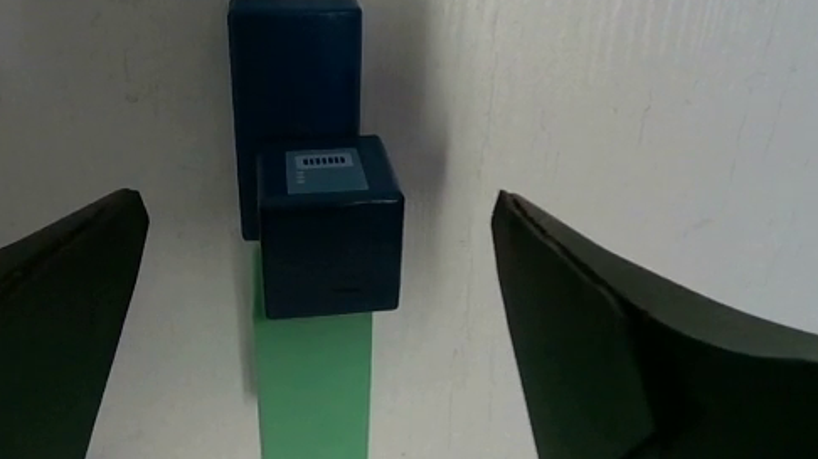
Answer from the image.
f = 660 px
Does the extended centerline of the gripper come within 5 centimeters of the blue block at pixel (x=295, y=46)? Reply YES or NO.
YES
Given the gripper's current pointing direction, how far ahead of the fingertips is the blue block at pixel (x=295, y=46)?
0.027 meters
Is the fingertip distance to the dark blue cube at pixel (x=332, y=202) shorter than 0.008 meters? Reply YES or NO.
NO
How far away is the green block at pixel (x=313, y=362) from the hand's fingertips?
0.044 meters
